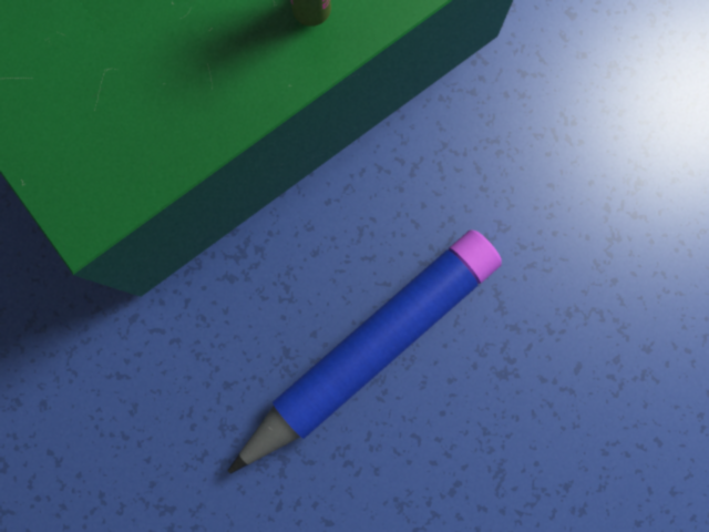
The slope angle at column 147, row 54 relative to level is 0 deg.
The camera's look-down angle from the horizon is 84 deg.
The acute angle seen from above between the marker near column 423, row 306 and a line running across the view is 41 deg.
